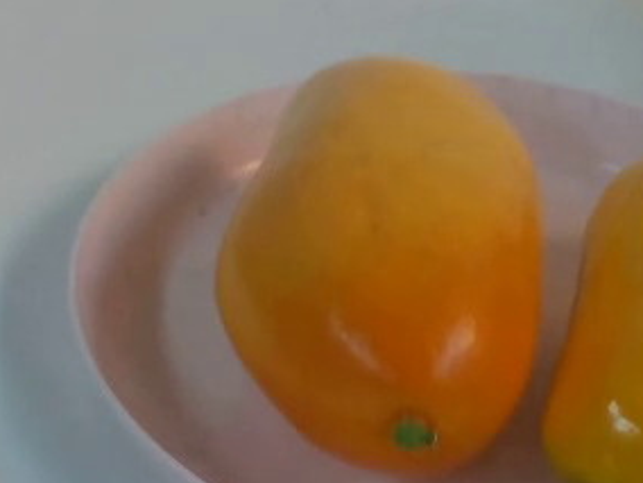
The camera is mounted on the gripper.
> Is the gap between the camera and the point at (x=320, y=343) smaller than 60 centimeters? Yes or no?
Yes.
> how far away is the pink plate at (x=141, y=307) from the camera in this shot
About 32.9 centimeters.
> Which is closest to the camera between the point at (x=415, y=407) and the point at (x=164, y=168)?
The point at (x=415, y=407).
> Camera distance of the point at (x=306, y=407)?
About 26.1 centimeters.
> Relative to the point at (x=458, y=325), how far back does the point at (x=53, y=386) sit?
About 5.5 centimeters.
